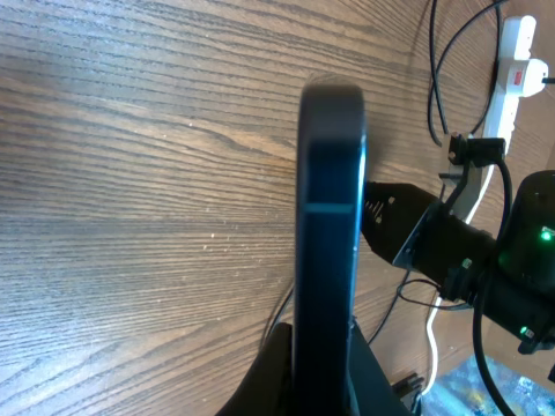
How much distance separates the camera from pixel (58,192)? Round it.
0.22 m
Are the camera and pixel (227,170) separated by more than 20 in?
No
